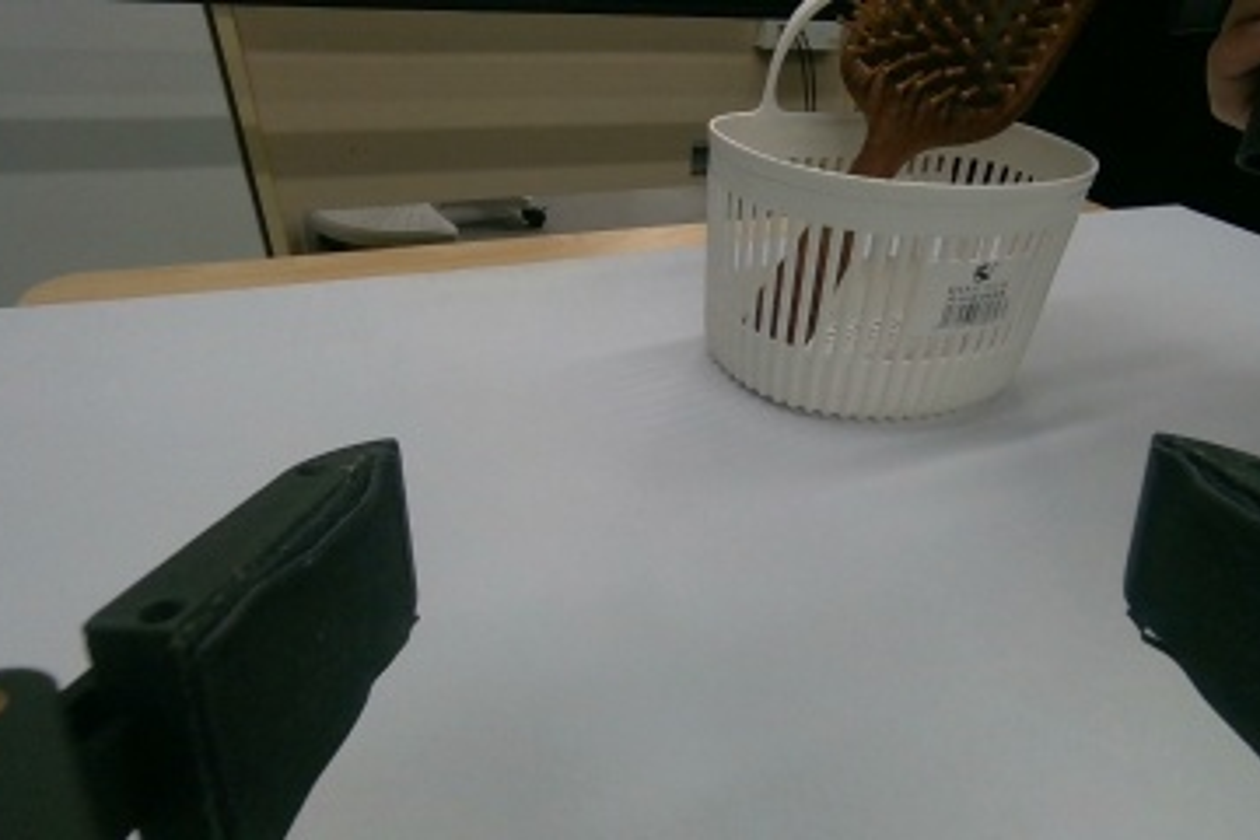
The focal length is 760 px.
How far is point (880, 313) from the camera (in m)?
0.285
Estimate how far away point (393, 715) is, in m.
0.189
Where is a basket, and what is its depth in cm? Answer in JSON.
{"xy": [901, 264], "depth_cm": 27.3}
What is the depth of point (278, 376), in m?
0.319
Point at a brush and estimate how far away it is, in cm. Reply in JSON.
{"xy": [929, 71], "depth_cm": 29.4}
